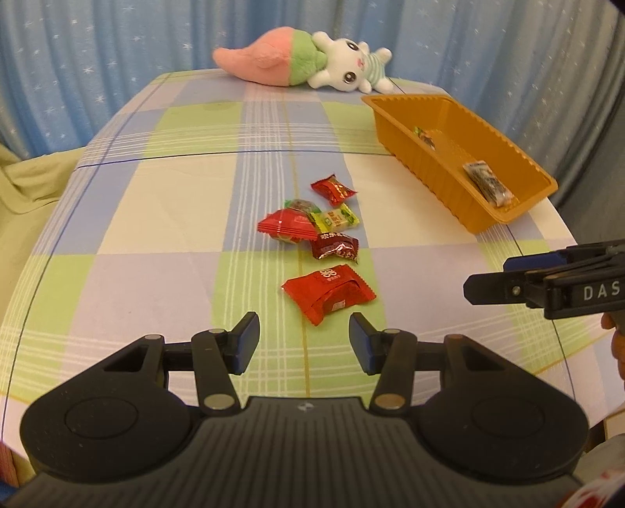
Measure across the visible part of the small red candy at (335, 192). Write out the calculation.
Physical size ≈ 3.9 cm
Opposite edges: (320, 179), (346, 201)
Size in pixels = √((346 - 320)² + (201 - 179)²) = 34 px
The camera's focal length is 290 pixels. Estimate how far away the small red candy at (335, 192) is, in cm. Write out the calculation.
Distance from the camera = focal length × physical size / size in pixels = 290 × 3.9 / 34 = 33.3 cm
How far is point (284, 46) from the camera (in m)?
0.457
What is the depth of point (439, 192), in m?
0.342
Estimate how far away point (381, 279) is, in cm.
27.1
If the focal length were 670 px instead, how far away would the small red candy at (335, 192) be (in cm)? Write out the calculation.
Distance from the camera = focal length × physical size / size in pixels = 670 × 3.9 / 34 = 76.9 cm
